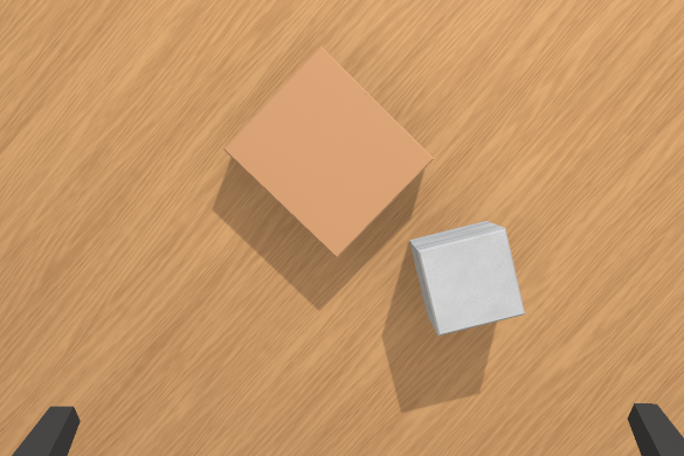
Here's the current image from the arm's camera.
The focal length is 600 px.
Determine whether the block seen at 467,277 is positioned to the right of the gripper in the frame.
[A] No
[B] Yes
B
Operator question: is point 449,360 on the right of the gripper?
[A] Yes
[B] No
A
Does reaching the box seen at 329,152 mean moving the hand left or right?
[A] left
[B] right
A
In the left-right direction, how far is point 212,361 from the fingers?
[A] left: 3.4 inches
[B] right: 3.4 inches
A
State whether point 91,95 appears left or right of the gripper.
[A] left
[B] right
A
